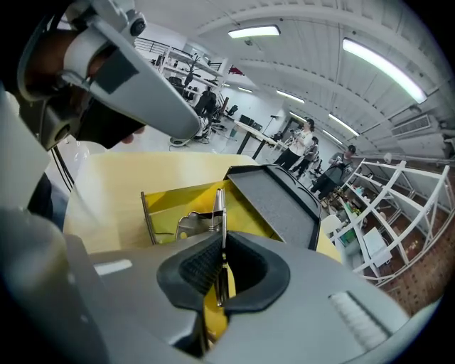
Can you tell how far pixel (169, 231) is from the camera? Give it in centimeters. About 34.6 centimeters.
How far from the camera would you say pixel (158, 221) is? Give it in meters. About 0.354 meters.
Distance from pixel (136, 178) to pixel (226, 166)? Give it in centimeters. About 64.5 centimeters.
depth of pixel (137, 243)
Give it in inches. About 10.5 inches.
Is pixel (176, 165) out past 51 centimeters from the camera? Yep.
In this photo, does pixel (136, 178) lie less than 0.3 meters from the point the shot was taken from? Nope.
